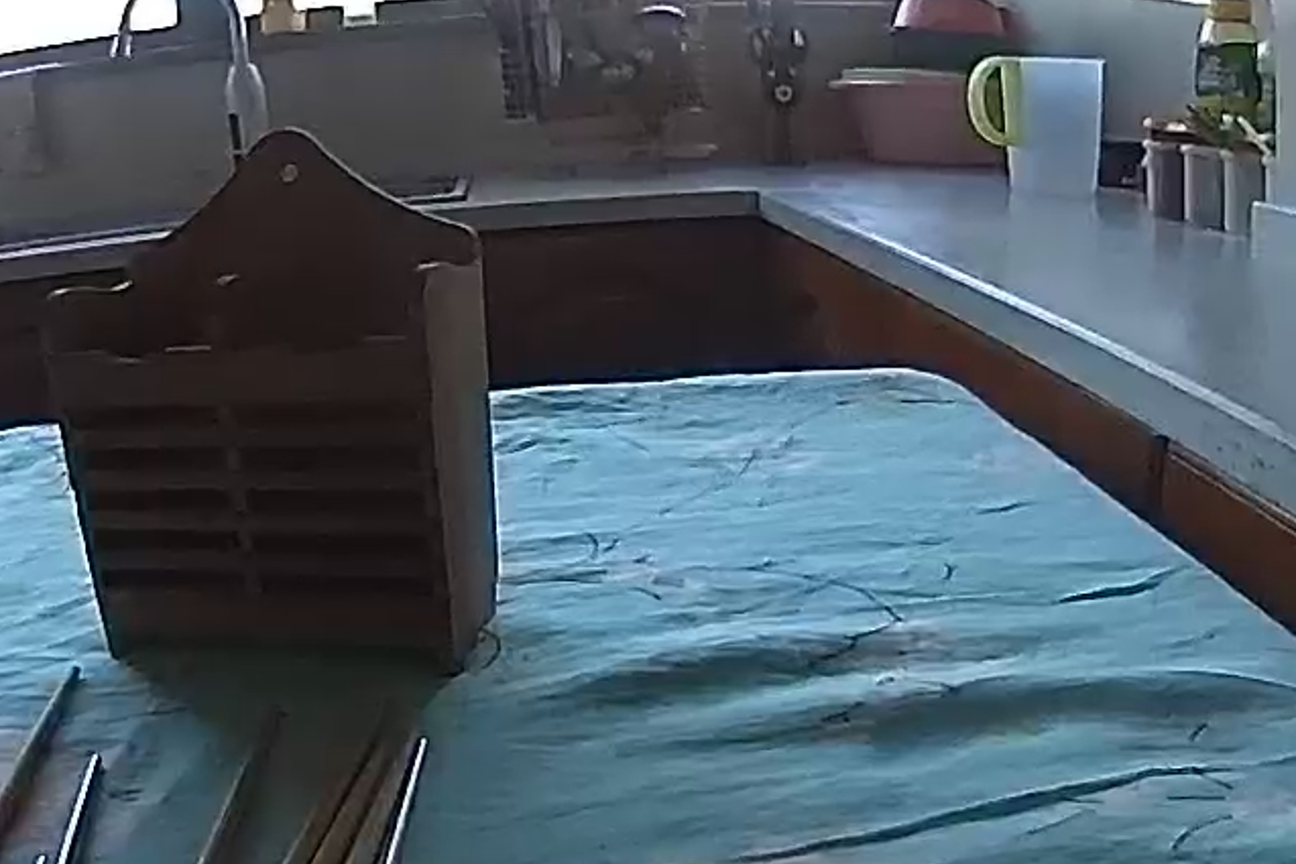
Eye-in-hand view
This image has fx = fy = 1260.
If you covered the half of the photo that doesn't show the dark wooden utensil holder @ x=277, y=450, which half would stay visible, left or right? Answer: left
One statement says the dark wooden utensil holder @ x=277, y=450 is right of the image centre; another says it is left. Which should be accepted, the second or the first? Answer: the second
